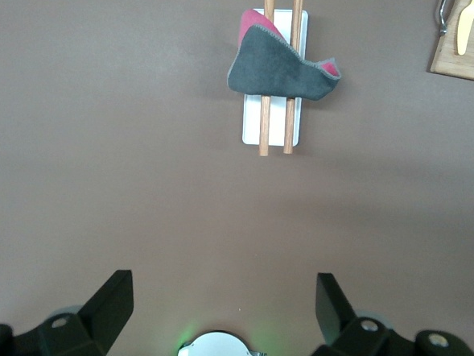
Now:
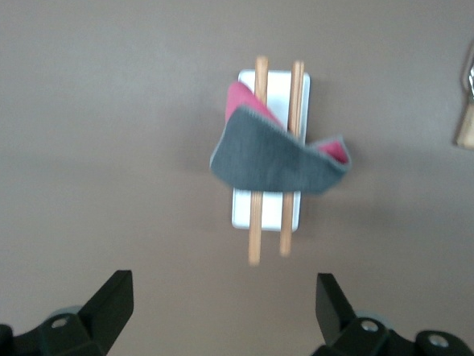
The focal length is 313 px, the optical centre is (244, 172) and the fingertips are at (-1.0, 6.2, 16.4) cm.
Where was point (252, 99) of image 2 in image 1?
[262, 19]
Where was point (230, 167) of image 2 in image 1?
[244, 75]
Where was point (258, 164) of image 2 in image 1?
[267, 71]
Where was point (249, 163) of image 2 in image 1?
[260, 71]
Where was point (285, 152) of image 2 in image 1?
[288, 62]
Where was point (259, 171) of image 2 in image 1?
[268, 76]
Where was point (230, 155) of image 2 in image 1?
[244, 66]
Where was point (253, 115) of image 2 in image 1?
[264, 30]
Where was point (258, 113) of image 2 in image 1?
[267, 28]
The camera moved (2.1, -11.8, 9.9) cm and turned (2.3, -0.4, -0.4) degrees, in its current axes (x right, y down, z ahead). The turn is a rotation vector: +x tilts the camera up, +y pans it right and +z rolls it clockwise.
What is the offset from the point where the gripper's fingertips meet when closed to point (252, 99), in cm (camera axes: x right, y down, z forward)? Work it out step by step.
In image 1: (262, 19)
Lens distortion: small
With the camera's turn undone = (262, 19) rotated by (-2.3, 0.4, 0.4) degrees = (265, 34)
Shift in y = 34 - 99 = -65 px
Pixels from centre = 34 - 172 = -138 px
Depth = (focal length * move down - pixels from centre * move ahead) / shift = (313 * (-11.8) - (-138) * 9.9) / (-65) = (-3693.4 - (-1366.2)) / (-65) = -2327.2 / (-65) = 35.8 cm
Right of the camera = (x - centre x) * depth / focal length = (252 - 244) * 35.8 / 313 = 0.9 cm
Down from the camera = (y - centre y) * depth / focal length = (99 - 172) * 35.8 / 313 = -8.3 cm
From the fingertips = (right, down, depth) - fingertips = (0.9, -8.3, 35.8) - (-1.0, 6.2, 16.4) = (1.9, -14.5, 19.4) cm
Between the fingers? no
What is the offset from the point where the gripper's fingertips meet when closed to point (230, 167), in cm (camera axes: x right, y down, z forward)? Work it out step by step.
In image 1: (244, 75)
Lens distortion: small
With the camera's turn undone = (244, 75) rotated by (-2.3, 0.4, 0.4) degrees = (247, 89)
Shift in y = 89 - 167 = -78 px
Pixels from centre = 89 - 172 = -83 px
Depth = (focal length * move down - pixels from centre * move ahead) / shift = (313 * (-11.8) - (-83) * 9.9) / (-78) = (-3693.4 - (-821.7)) / (-78) = -2871.7 / (-78) = 36.8 cm
Right of the camera = (x - centre x) * depth / focal length = (230 - 244) * 36.8 / 313 = -1.6 cm
Down from the camera = (y - centre y) * depth / focal length = (167 - 172) * 36.8 / 313 = -0.6 cm
From the fingertips = (right, down, depth) - fingertips = (-1.6, -0.6, 36.8) - (-1.0, 6.2, 16.4) = (-0.6, -6.8, 20.4) cm
Between the fingers? no
